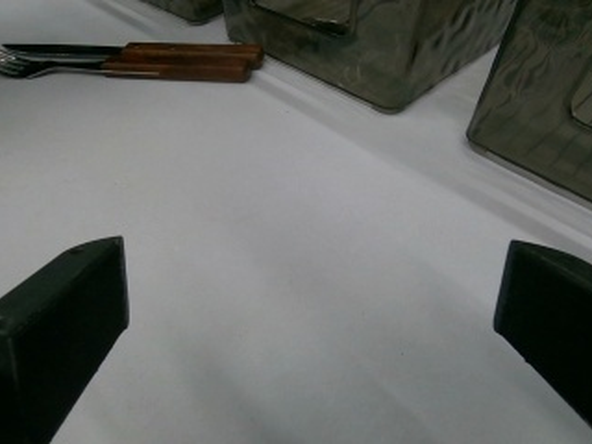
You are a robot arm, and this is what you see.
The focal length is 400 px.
I want to know how far the spot at pixel (x=537, y=385) is from the fork at pixel (x=10, y=69). Measure in meters. Digits only.

0.342

I want to know how far the spot at pixel (x=152, y=361) is from the spot at pixel (x=178, y=406). Measure in meters. Digits only.

0.018

I want to know how far the spot at pixel (x=63, y=21) is from the spot at pixel (x=21, y=224). Measure in meters. Digits only.

0.234

I want to know how far the spot at pixel (x=8, y=115) is from the spot at pixel (x=583, y=167). Measure in meters. Digits only.

0.302

Distance of the fork at pixel (x=10, y=69) from the lens? Measure in meters. Digits only.

0.264

which one closer to camera, the spot at pixel (x=537, y=385) or the spot at pixel (x=8, y=115)?

spot at pixel (x=537, y=385)

Tell me the distance from the camera to the spot at pixel (x=152, y=361). Measure in meters. Digits only.

0.133

which one closer to camera, the spot at pixel (x=178, y=406) or the spot at pixel (x=583, y=167)?

spot at pixel (x=178, y=406)

